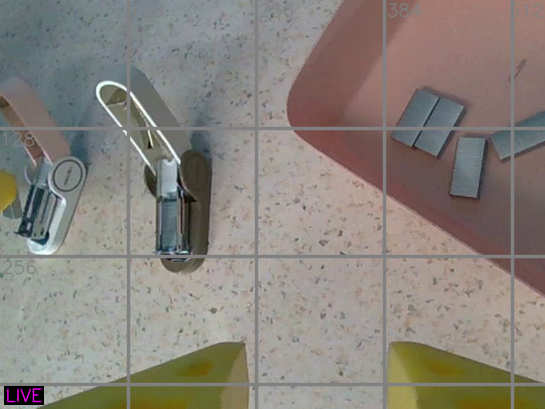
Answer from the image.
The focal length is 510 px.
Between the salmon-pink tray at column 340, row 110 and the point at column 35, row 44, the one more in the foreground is the salmon-pink tray at column 340, row 110.
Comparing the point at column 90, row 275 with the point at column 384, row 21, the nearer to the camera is the point at column 384, row 21.
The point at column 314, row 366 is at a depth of 9.5 inches.
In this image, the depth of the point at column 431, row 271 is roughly 8.8 inches.
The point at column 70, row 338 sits 12.6 inches from the camera.
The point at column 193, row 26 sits 12.7 inches from the camera.
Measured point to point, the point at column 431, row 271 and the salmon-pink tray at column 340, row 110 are 3.6 inches apart.
